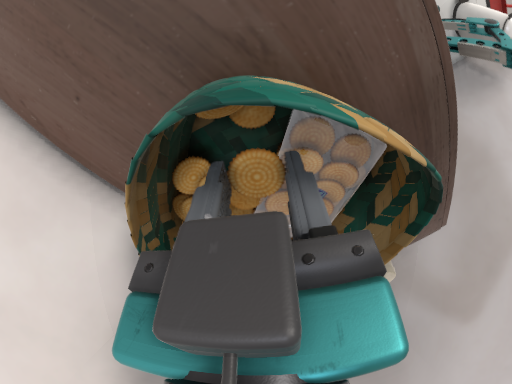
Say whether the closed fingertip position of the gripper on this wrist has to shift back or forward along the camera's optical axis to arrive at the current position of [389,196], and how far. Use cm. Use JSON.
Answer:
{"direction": "forward", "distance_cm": 5.3}

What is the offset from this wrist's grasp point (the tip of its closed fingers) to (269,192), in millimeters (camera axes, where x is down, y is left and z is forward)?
(16, -10, 7)

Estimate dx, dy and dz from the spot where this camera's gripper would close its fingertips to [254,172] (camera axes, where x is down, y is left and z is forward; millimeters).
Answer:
(1, 2, -5)

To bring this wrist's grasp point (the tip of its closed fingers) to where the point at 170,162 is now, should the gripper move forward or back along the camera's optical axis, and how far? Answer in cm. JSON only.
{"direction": "forward", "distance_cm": 3.1}

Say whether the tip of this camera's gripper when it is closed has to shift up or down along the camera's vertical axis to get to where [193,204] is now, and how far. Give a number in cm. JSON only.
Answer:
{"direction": "down", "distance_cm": 2.2}

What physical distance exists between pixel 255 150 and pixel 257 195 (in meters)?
0.039

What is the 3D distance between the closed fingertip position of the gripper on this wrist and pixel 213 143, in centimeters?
7.6

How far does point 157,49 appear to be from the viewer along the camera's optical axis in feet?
0.443

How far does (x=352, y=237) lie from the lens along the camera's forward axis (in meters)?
0.069

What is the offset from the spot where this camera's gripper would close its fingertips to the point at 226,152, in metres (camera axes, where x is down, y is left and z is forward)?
(-0.027, 0.032, 0.062)

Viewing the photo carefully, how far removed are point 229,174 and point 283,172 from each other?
0.040 meters

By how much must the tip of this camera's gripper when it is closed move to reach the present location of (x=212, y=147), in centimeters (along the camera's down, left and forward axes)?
(-3.1, 4.6, 5.6)

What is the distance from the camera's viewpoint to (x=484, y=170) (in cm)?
43.7

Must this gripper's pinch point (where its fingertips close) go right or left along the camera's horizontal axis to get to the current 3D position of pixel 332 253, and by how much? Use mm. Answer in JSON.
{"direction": "right", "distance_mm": 26}

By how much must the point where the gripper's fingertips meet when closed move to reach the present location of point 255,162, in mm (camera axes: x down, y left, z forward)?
(-5, 1, -11)

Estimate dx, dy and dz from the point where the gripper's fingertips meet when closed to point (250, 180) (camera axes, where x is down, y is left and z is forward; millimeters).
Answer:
(7, 5, -1)

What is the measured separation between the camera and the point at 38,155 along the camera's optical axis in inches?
6.72

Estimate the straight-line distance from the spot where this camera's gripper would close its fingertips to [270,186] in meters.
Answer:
0.016

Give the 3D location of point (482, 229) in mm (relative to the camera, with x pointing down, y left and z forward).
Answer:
(120, -723, 384)
